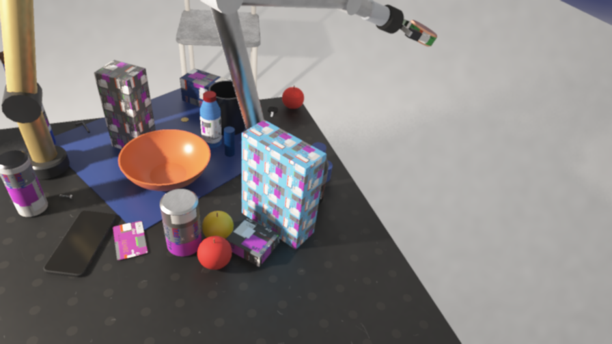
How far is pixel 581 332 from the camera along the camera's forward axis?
1669 mm

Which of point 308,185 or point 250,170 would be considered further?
point 250,170

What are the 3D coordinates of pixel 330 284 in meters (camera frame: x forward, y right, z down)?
(0.808, 0.045, 0.211)

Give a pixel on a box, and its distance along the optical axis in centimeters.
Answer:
(281, 181), 78.3 centimeters

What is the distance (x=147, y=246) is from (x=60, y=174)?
0.294m

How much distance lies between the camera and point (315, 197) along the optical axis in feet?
2.676

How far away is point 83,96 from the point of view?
254.8 centimetres

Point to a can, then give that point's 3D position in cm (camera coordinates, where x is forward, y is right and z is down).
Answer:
[22, 183], at (80.4, -52.8, 2.2)

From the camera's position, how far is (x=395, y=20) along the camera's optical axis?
1058 millimetres

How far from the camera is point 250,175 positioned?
32.85 inches

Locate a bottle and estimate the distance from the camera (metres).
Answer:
[210, 120], 1.019 metres

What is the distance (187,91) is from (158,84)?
168.9 centimetres

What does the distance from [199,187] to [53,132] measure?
41.8cm

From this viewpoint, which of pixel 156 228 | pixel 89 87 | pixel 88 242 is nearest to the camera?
pixel 88 242

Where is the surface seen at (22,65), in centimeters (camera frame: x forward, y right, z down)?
(78.9, -51.8, -19.4)

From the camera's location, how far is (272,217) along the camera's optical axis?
85.8 cm

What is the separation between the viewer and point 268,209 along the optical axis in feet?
2.796

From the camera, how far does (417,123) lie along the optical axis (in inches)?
105.20

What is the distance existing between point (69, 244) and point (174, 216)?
0.233 metres

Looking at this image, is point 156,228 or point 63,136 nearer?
point 156,228
